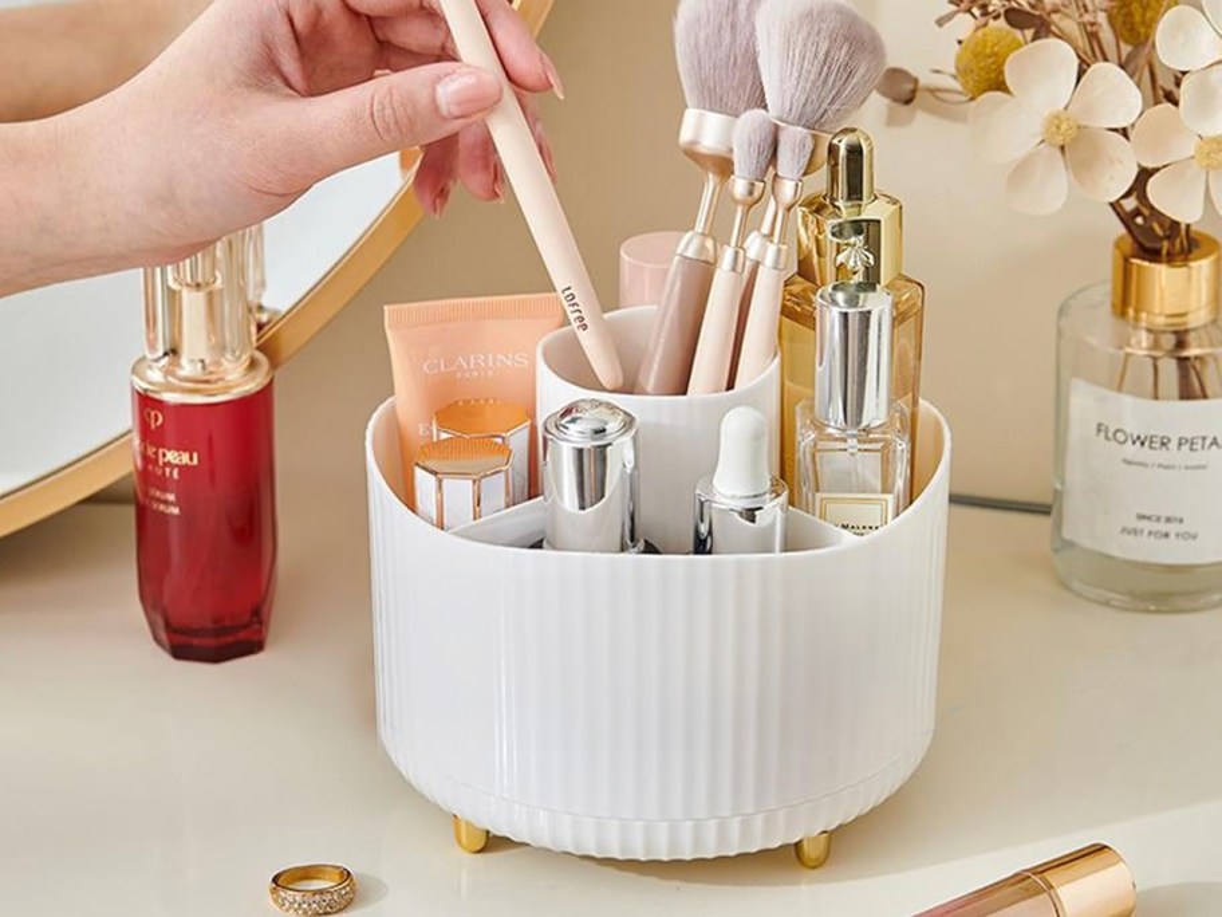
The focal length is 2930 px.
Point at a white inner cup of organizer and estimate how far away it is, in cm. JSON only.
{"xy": [657, 421], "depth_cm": 81.1}
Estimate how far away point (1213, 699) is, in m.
0.912
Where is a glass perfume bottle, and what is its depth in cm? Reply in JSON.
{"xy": [204, 460], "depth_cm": 91.2}
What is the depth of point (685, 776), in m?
0.796
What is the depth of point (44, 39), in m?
0.931
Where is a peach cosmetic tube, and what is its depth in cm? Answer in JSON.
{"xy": [464, 361], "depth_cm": 86.9}
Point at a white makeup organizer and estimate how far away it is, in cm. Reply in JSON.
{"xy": [655, 656], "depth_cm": 78.2}
